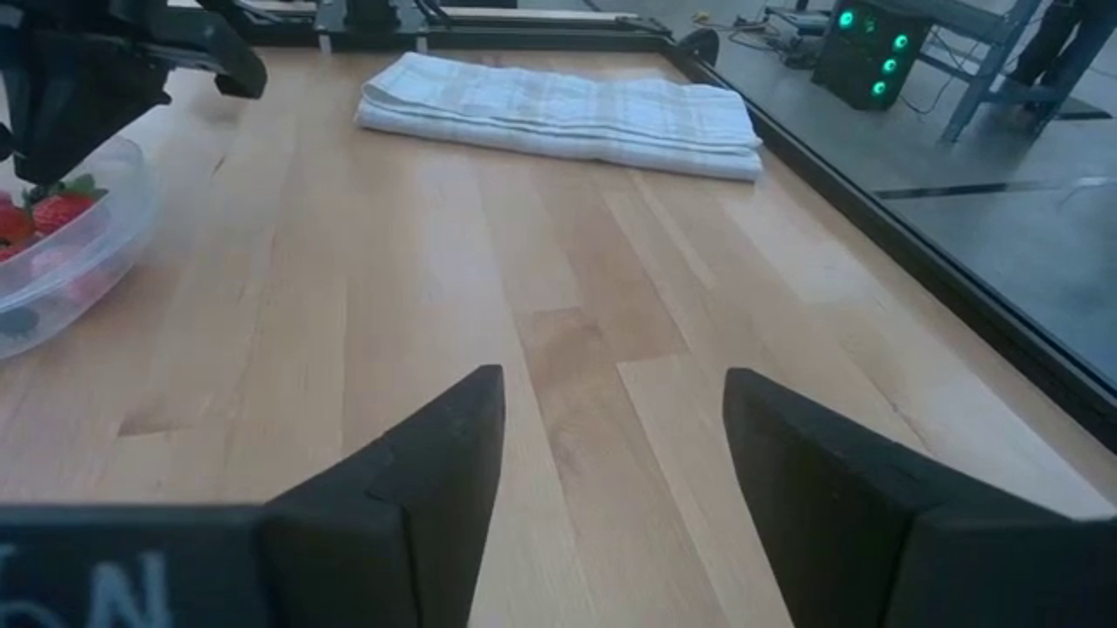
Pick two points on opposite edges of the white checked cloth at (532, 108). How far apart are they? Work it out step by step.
Real span ≈ 35.2 cm
Edge pixels: (363, 87), (756, 136)
Span in pixels = √((756 - 363)² + (136 - 87)²) = 396 px
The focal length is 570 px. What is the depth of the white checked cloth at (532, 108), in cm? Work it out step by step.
Depth = focal length · real span / span in pixels = 570 · 35.2 / 396 = 50.7 cm
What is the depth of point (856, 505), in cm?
6.5
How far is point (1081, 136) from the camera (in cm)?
305.7
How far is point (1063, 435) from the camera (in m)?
0.295
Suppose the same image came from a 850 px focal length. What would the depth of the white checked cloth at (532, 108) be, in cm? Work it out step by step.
Depth = focal length · real span / span in pixels = 850 · 35.2 / 396 = 75.6 cm
